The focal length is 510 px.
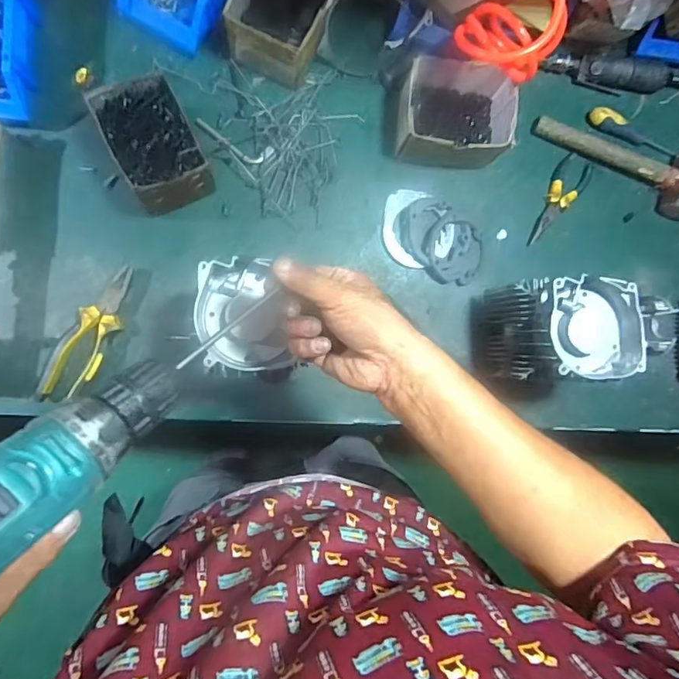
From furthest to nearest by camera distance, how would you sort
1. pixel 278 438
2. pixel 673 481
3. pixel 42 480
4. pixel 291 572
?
pixel 673 481 > pixel 278 438 > pixel 291 572 > pixel 42 480

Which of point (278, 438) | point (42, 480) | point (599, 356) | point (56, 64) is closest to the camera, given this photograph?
point (42, 480)

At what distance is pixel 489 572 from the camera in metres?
0.441

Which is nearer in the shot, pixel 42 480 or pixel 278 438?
pixel 42 480

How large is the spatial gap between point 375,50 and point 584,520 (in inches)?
26.27

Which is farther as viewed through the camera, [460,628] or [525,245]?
[525,245]

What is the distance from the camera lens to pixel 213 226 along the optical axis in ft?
2.326

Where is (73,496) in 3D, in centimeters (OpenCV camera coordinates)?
(-14.0, 8.2, 28.0)

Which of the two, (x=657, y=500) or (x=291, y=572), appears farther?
(x=657, y=500)

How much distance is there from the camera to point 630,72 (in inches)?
28.19

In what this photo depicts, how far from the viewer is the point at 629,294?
0.552 metres

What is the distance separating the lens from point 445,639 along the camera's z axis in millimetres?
227

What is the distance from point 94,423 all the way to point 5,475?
1.81 inches

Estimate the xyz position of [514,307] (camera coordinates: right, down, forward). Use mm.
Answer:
(215, -41, 606)

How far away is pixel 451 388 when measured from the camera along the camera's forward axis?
382 millimetres

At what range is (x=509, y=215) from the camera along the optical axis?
74.3 centimetres

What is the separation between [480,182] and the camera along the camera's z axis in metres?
0.734

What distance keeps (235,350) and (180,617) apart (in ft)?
0.952

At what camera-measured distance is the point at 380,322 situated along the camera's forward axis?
1.267ft

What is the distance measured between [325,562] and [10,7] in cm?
72.1

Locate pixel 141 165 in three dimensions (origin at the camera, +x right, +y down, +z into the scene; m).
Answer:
(-0.238, -0.215, 0.617)

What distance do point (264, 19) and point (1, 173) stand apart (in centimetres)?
40.6

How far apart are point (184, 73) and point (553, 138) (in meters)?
0.543
